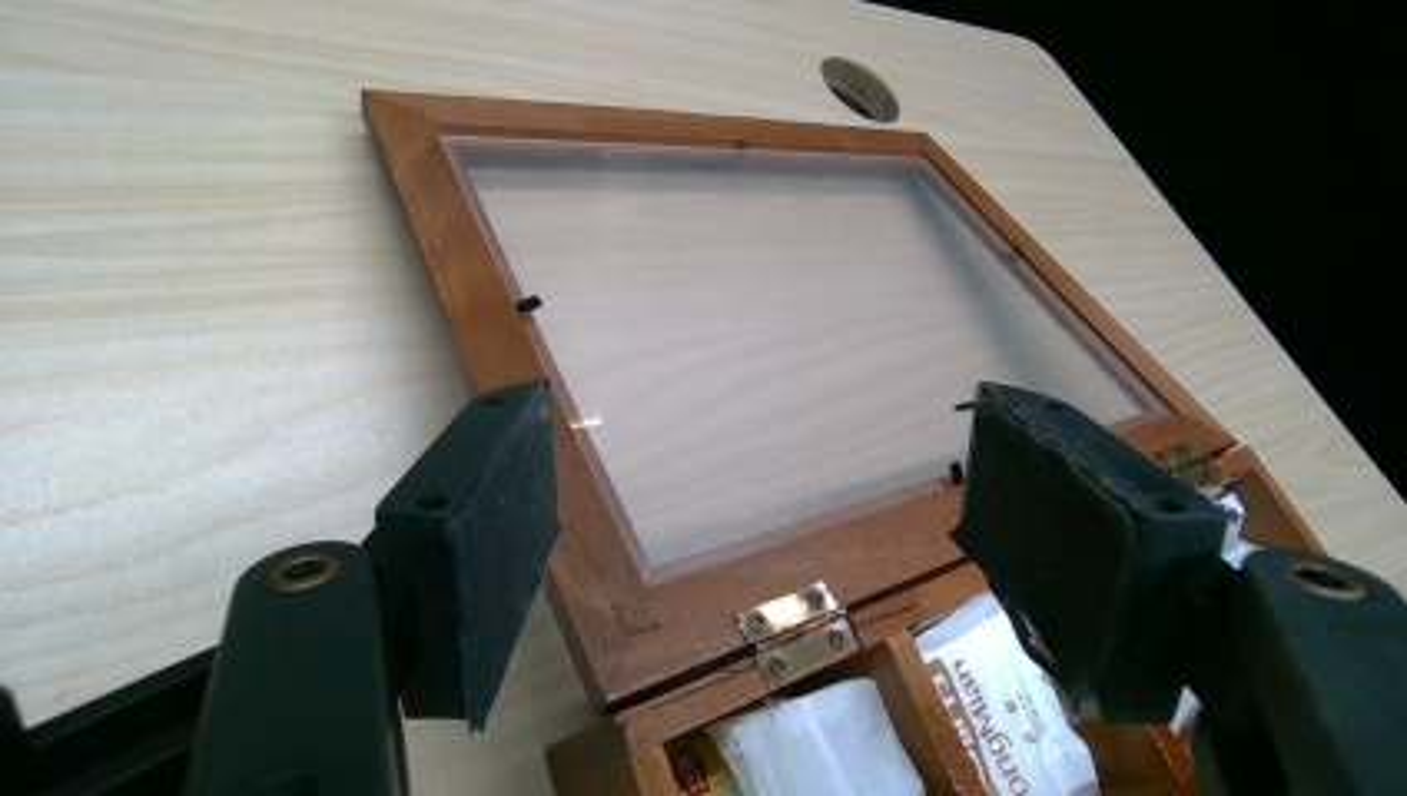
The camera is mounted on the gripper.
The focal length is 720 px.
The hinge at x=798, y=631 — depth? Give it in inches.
roughly 5.7 inches
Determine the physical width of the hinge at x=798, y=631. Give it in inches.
roughly 0.6 inches
